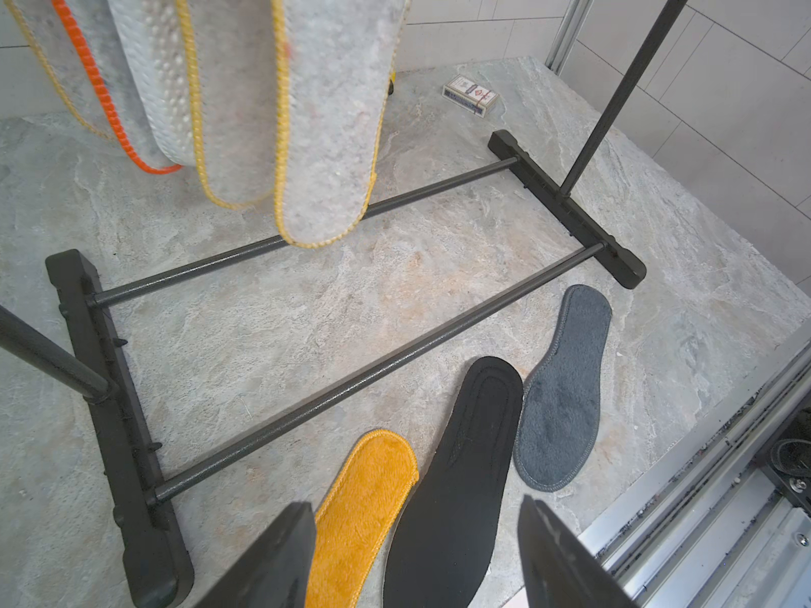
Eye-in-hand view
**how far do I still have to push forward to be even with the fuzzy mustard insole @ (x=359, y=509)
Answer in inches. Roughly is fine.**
Around 5 in to go.

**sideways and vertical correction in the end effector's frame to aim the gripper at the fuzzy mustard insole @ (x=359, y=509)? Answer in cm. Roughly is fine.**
The gripper should go 5 cm to the left and 17 cm down.

